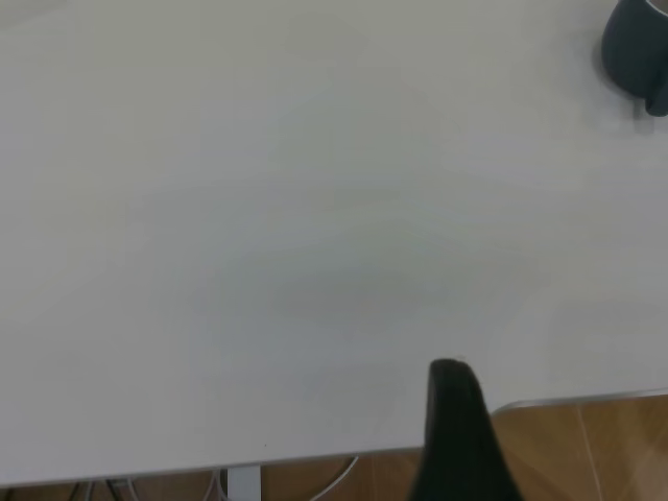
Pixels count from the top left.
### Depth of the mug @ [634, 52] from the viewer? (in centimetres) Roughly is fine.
53 centimetres.

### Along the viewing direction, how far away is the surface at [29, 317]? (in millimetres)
475 millimetres.

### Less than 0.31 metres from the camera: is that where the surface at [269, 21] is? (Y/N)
N.

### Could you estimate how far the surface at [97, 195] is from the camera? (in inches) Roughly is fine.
20 inches.

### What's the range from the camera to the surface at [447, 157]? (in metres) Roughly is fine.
0.53 metres.

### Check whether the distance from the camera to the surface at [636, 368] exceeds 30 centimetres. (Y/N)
Y.

